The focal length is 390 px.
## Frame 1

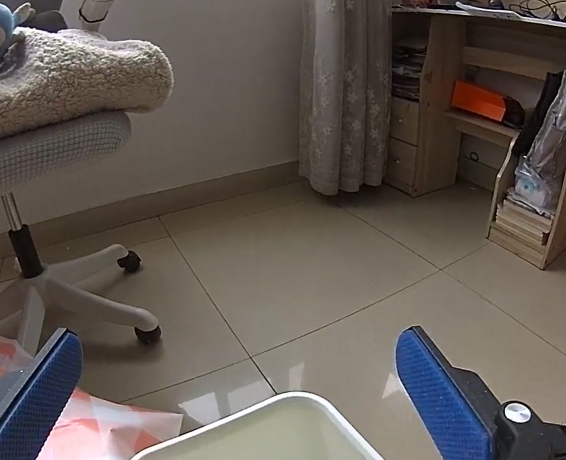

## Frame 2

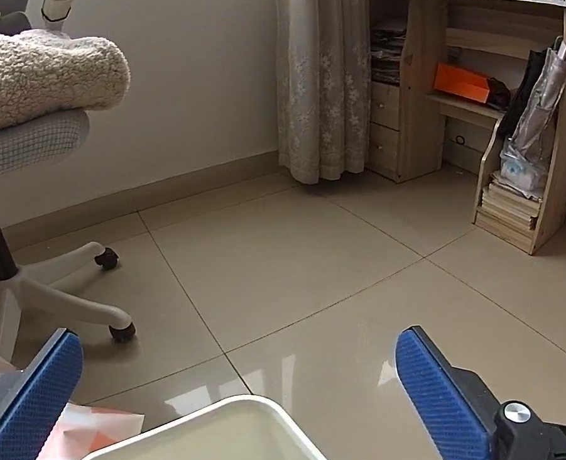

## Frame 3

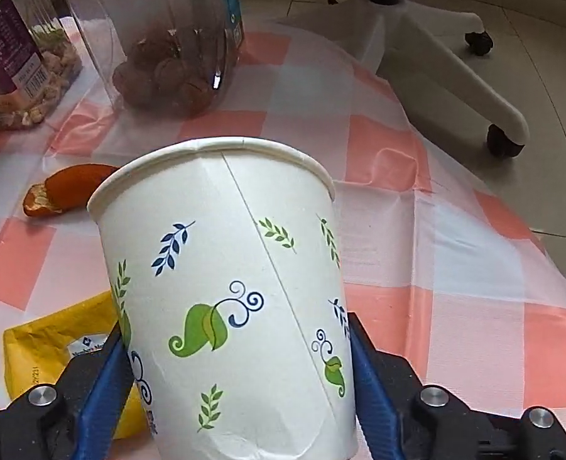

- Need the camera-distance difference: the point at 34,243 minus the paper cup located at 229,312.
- About 12.9 cm.
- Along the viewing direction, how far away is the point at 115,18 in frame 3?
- It's about 19.7 cm away.
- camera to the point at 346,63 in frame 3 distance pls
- 29.7 cm from the camera.
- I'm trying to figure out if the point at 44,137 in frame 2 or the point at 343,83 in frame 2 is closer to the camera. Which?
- The point at 44,137 in frame 2 is closer to the camera.
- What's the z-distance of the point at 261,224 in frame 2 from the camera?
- Roughly 121.0 cm.
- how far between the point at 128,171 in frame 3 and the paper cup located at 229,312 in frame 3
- Best guess: 4.3 cm.
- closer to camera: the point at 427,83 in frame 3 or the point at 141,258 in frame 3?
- Going with the point at 141,258 in frame 3.
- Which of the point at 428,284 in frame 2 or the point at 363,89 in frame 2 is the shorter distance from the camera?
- The point at 428,284 in frame 2 sits closer.
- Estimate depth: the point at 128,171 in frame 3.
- Approximately 9.0 cm.
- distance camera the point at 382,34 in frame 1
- Roughly 119.2 cm.
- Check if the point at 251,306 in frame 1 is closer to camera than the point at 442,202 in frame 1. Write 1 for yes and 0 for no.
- 1
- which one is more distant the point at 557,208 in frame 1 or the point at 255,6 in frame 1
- The point at 255,6 in frame 1 is farther.
